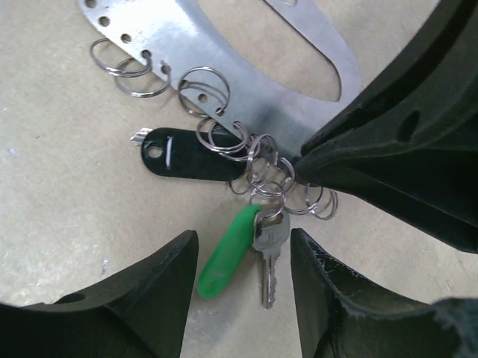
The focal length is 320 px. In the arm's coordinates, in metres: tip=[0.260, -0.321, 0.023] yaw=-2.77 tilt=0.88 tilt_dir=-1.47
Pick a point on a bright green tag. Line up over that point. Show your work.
Bright green tag: pixel (227, 250)
Spot straight below the gripper: (242, 235)
Offset right in the picture ≈ -0.007 m
Offset up in the picture ≈ -0.007 m
Picture right, in the arm's axes = (cos(yaw), sin(yaw)) = (cos(-2.77), sin(-2.77)) = (-0.932, -0.363)
Picture up, in the arm's axes = (-sin(yaw), cos(yaw)) = (0.363, -0.932)
Move = offset right × picture right + offset up × picture up = -0.007 × (-0.932, -0.363) + (-0.007) × (0.363, -0.932) = (0.004, 0.009) m
Goal = tip + move = (0.260, -0.321) + (0.004, 0.009) = (0.264, -0.312) m
Distance to move = √(0.004² + 0.009²) = 0.010 m
Lined up before moving (within 0.02 m)? 0.010 < 0.02, so yes
